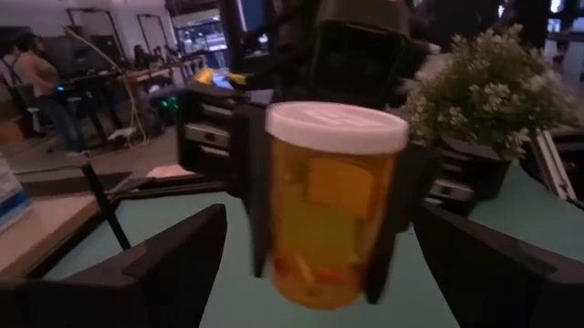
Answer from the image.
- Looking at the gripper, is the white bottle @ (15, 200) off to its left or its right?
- Hmm, left.
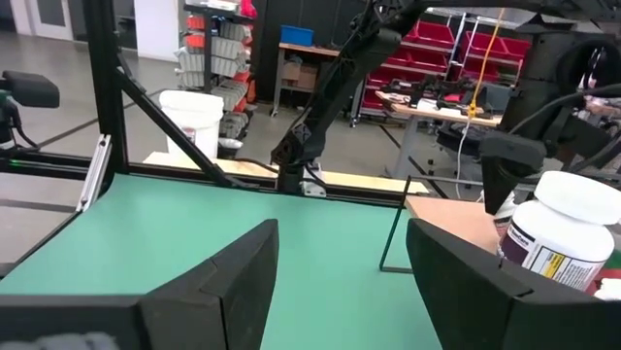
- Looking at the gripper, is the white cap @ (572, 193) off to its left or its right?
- Hmm, right.
